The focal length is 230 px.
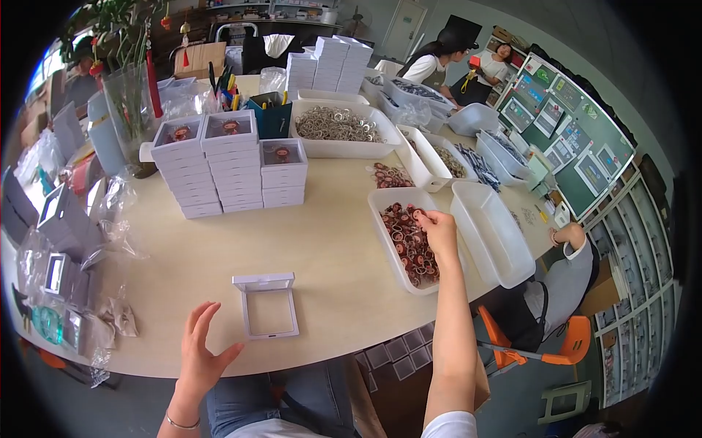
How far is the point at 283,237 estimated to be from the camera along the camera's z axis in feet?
1.46

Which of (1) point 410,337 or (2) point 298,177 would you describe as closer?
(2) point 298,177

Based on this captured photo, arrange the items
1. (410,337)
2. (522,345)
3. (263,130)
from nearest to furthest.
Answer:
(263,130)
(522,345)
(410,337)

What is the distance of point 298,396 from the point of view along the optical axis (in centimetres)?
43.4

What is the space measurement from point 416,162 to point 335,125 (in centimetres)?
26.0

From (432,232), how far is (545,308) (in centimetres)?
69.4

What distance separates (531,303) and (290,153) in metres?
0.95

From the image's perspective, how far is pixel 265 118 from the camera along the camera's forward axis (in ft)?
1.63

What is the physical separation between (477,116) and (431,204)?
74.6cm

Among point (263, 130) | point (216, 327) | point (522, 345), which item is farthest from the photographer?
point (522, 345)

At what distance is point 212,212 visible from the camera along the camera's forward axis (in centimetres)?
40.8

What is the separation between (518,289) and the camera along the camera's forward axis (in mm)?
676

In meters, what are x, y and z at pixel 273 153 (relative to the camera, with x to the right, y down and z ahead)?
(-0.138, -0.146, 0.412)

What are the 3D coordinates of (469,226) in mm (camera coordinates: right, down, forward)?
(323, -2, 513)

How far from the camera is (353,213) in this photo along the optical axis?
1.690 ft

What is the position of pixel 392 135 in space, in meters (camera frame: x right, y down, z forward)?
(0.152, -0.287, 0.651)

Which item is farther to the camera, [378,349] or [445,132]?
[445,132]

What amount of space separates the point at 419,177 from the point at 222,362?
2.025 ft

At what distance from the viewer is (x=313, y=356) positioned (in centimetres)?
33.1

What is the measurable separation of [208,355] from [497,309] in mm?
1010

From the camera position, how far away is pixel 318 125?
596mm

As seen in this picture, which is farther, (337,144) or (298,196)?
(337,144)

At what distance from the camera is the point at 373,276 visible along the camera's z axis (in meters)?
0.45
